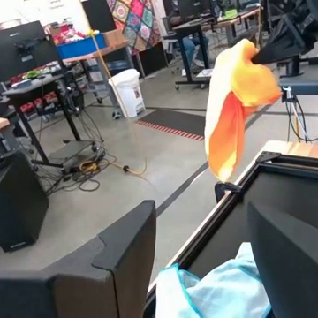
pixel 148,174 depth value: 2.8 meters.
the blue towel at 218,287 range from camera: 0.5 meters.
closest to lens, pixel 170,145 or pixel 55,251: Pixel 55,251.
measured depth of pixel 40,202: 2.7 meters.
